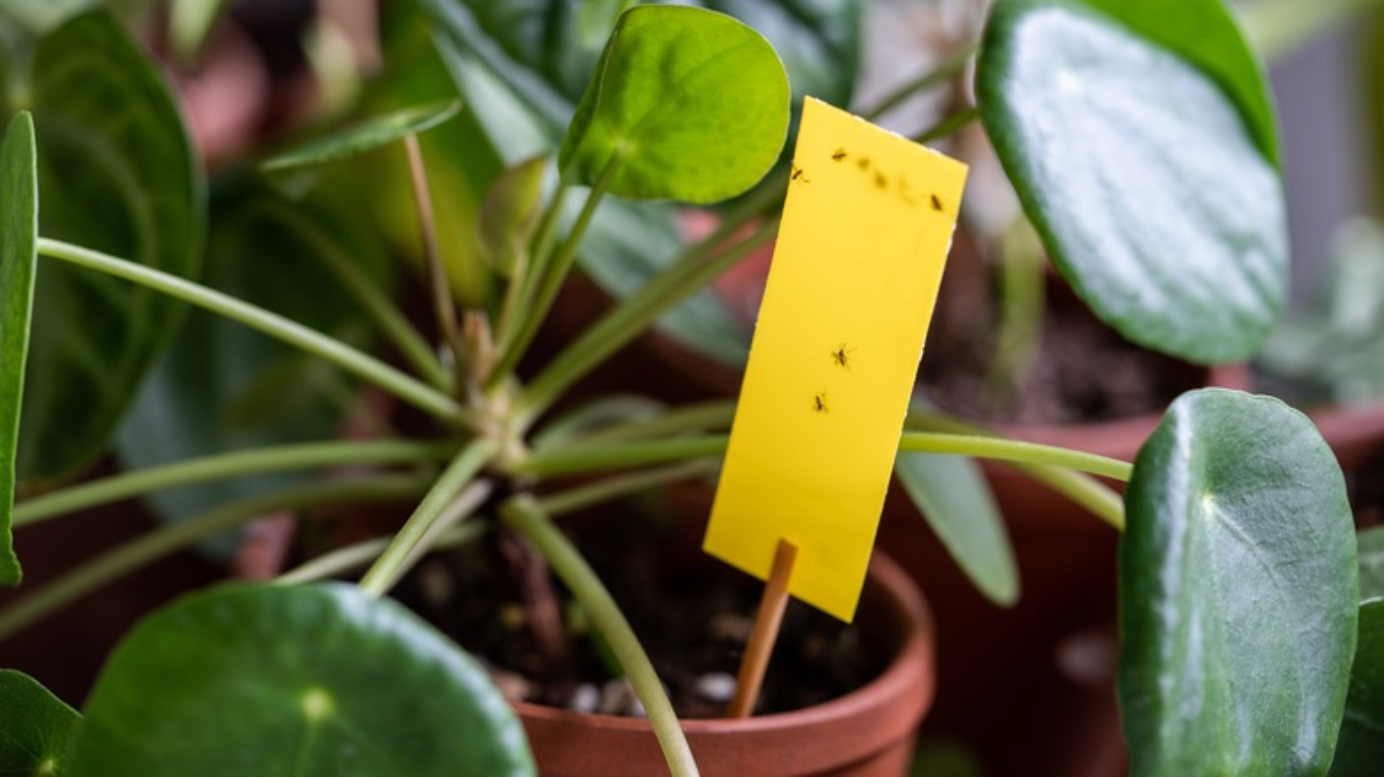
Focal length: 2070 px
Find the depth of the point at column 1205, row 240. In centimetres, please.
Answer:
The camera is 35.8 centimetres from the point at column 1205, row 240.
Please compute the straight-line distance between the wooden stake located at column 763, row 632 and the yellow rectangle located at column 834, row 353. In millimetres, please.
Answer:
Estimated: 52 millimetres.
